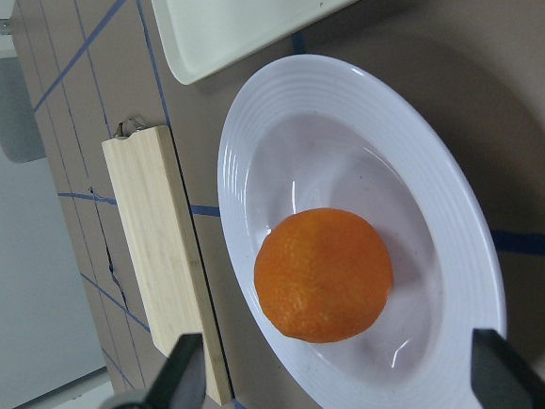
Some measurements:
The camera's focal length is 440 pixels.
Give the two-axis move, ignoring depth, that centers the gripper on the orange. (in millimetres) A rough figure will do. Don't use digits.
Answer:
left: two millimetres / up: thirteen millimetres
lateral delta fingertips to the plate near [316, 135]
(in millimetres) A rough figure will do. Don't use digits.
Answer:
left: four millimetres
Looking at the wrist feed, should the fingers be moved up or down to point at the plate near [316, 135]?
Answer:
up
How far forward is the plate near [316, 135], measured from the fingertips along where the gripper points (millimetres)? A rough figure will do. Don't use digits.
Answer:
ninety-eight millimetres
